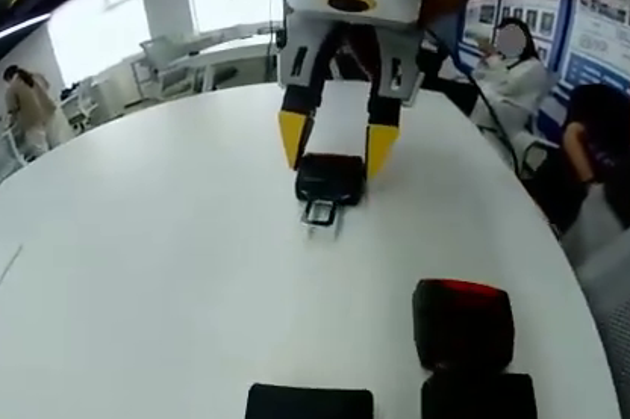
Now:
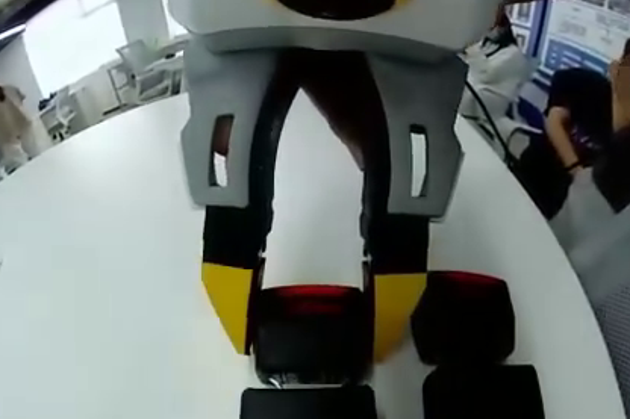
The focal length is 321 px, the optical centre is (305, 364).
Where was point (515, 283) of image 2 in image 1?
[516, 293]
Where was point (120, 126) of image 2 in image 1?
[141, 120]
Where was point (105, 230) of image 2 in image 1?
[122, 221]
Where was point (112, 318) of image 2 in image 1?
[126, 306]
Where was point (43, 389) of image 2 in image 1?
[53, 370]
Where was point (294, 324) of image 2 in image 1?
moved
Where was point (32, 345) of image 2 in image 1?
[45, 328]
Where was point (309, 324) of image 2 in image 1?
moved
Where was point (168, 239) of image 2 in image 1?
[184, 234]
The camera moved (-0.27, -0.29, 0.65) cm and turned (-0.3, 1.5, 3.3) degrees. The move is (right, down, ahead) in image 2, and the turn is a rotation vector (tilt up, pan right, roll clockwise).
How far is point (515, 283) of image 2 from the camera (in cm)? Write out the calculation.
In image 1: (516, 293)
Lens distortion: too large to triangulate
Depth ≈ 17.8 cm
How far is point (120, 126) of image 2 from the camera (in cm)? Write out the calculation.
In image 1: (141, 120)
Lens distortion: too large to triangulate
Depth ≈ 34.1 cm
